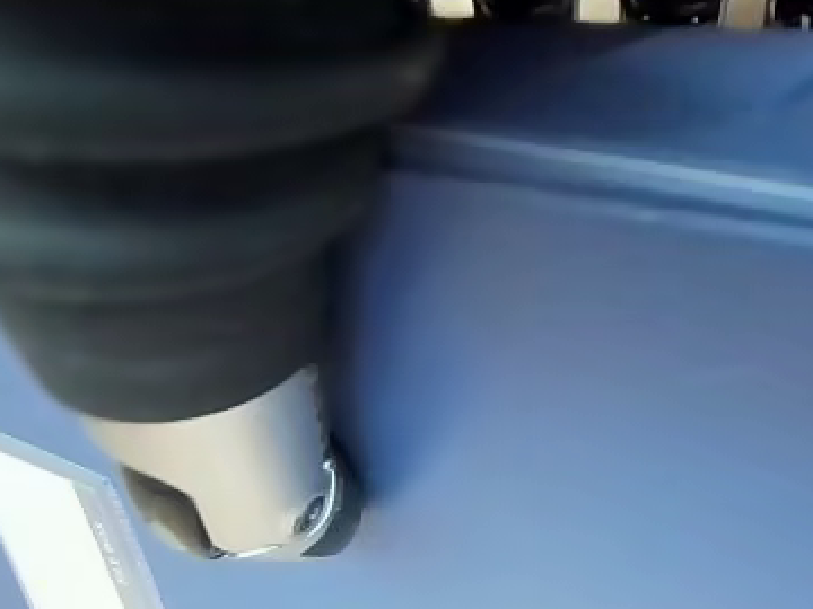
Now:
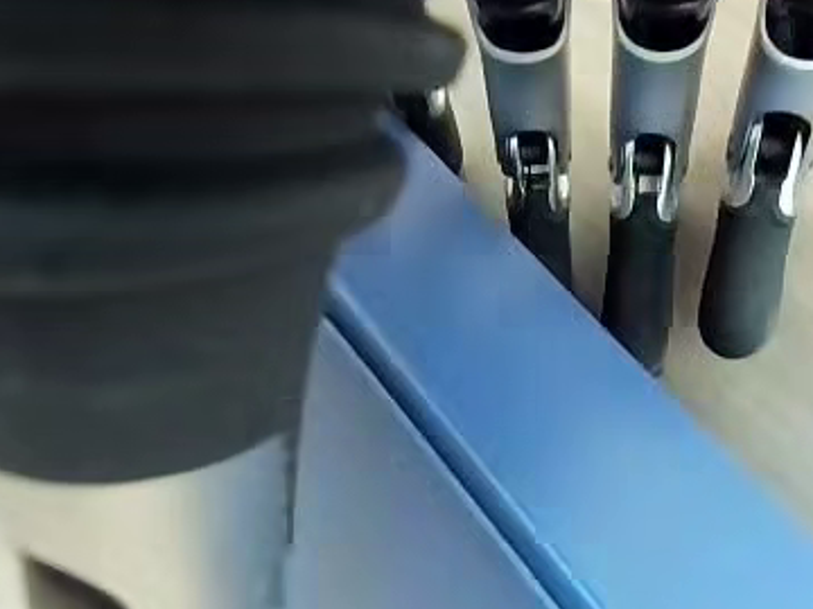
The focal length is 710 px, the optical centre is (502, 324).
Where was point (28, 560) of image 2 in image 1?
on the gripper
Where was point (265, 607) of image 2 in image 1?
on the gripper
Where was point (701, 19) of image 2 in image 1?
on the gripper
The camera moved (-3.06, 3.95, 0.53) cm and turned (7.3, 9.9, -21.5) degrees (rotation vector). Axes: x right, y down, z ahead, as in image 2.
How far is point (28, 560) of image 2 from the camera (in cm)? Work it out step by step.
In image 1: it moves with the camera, so can't triangulate
Depth ≈ 6.7 cm
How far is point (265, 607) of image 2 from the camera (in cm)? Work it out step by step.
In image 1: it moves with the camera, so can't triangulate
Depth ≈ 7.8 cm
